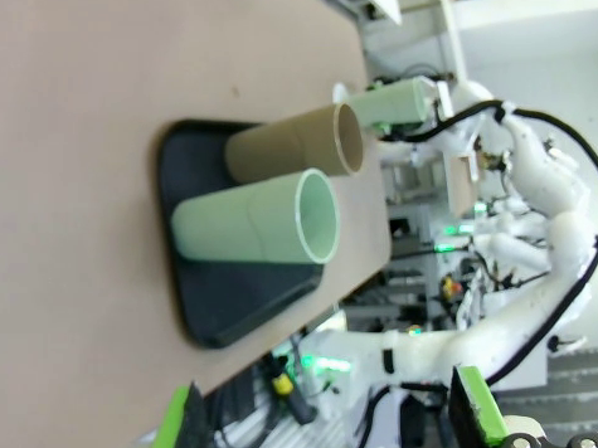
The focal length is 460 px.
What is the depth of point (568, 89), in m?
3.848
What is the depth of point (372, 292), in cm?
285.5
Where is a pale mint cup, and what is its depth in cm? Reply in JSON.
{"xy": [399, 102], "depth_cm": 82.6}
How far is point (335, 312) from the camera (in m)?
1.136
